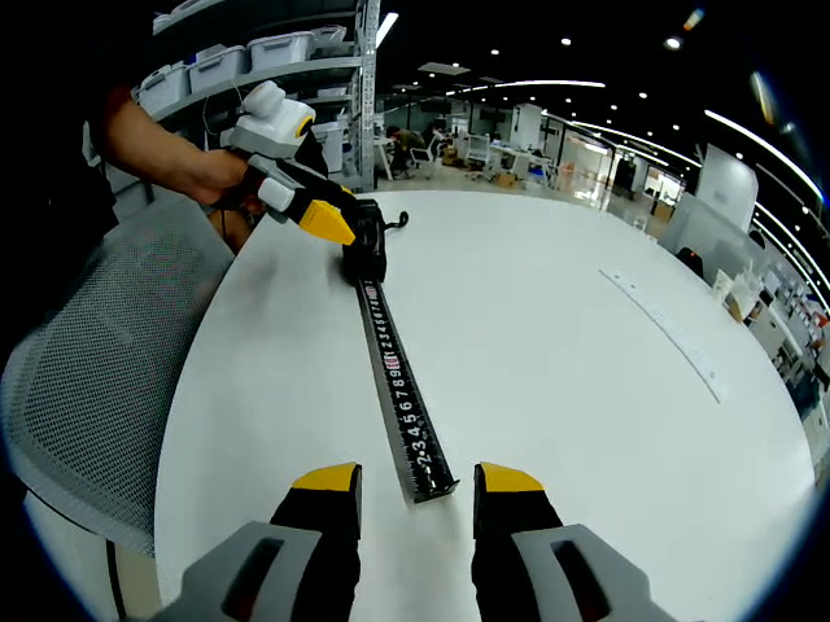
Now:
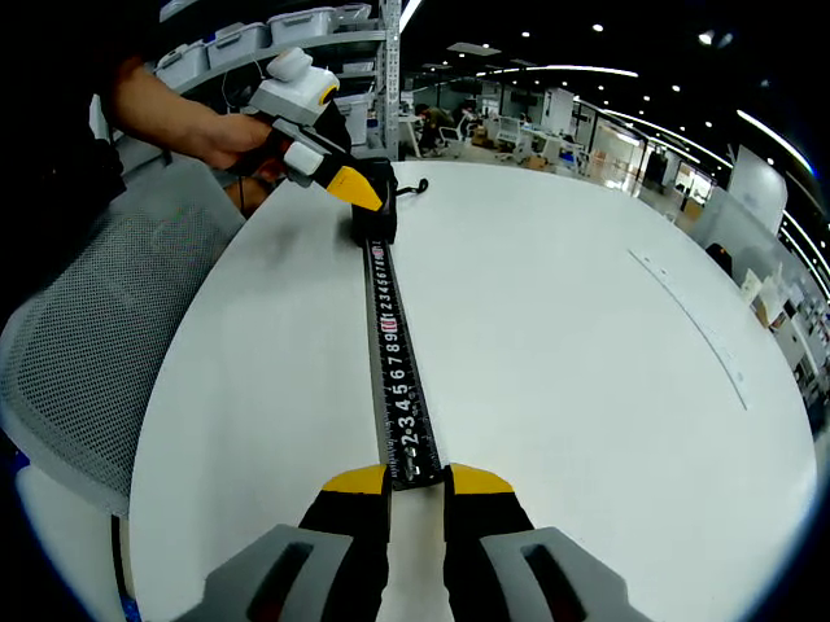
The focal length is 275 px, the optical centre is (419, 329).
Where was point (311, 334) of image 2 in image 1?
[319, 372]
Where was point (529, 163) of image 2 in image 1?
[499, 180]
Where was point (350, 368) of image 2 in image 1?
[360, 401]
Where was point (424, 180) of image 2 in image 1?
[404, 213]
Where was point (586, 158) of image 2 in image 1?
[555, 171]
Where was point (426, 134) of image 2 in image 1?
[397, 156]
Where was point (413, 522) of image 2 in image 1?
[433, 529]
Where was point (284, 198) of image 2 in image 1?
[269, 233]
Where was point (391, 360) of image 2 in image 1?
[398, 394]
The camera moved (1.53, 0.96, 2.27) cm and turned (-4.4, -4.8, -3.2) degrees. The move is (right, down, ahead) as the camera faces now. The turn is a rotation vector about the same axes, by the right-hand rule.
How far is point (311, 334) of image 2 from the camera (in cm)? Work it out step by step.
In image 1: (319, 372)
Lens distortion: small
With the camera's turn undone = (319, 372) rotated by (4.4, 4.8, 3.2) degrees = (343, 345)
Shift in x = 343 - 311 = 32 px
Pixels from centre = 343 - 419 = -76 px
Depth = (focal length * move right - pixels from centre * move ahead) / shift = (275 * 1.53 - (-76) * 2.27) / 32 = (420.75 - (-172.52)) / 32 = 593.27 / 32 = 18.5 cm
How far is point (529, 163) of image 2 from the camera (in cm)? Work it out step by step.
In image 1: (499, 180)
Lens distortion: too large to triangulate
Depth ≈ 359.7 cm
